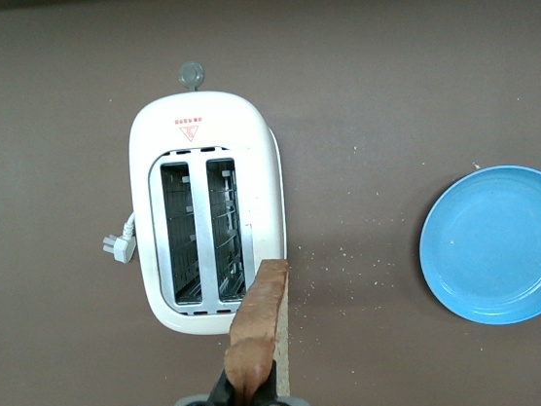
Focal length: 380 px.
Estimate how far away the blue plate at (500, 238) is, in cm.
47.9
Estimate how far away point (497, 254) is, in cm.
47.8
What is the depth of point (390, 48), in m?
0.457
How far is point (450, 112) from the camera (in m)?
0.464
